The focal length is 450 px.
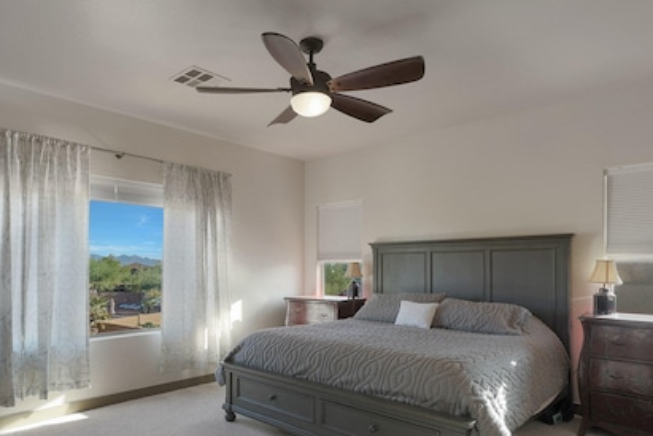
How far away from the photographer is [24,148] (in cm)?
364

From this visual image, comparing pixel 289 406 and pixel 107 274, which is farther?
pixel 107 274

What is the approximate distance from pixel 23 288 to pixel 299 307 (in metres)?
2.99

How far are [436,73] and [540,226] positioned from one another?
6.04ft

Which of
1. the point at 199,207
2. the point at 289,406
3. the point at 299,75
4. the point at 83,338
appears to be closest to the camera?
the point at 299,75

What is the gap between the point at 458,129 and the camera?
505 cm

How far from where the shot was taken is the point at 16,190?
352cm

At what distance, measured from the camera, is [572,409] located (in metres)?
3.92

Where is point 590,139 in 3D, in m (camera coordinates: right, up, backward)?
(2.31, 0.67, -4.27)

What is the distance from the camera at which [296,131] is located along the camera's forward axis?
508 centimetres

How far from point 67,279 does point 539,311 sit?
4291 millimetres

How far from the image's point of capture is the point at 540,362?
134 inches

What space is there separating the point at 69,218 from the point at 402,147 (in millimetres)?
3662

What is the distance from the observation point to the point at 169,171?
15.4 feet

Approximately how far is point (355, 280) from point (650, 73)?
11.1ft

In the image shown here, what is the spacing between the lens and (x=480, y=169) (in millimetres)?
4872

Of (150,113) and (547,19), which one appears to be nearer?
(547,19)

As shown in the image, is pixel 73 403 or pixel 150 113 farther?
pixel 150 113

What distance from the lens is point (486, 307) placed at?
408 centimetres

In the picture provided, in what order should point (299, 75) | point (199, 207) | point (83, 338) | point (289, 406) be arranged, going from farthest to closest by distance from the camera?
point (199, 207)
point (83, 338)
point (289, 406)
point (299, 75)

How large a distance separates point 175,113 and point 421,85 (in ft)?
7.67

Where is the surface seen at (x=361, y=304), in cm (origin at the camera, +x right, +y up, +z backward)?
(40, -106, -536)

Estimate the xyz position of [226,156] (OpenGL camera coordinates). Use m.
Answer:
(-1.21, 0.71, -5.35)
